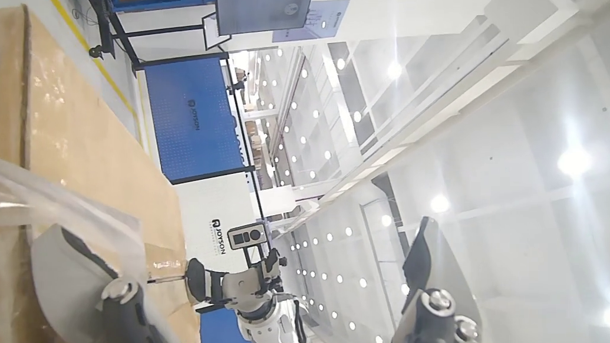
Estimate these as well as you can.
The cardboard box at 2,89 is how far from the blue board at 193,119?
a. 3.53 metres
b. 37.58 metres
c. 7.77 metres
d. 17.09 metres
a

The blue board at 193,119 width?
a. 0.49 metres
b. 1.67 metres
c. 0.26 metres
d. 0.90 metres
d

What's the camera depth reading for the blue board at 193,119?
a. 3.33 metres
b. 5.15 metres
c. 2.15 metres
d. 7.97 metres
a

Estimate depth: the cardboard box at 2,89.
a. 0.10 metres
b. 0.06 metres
a

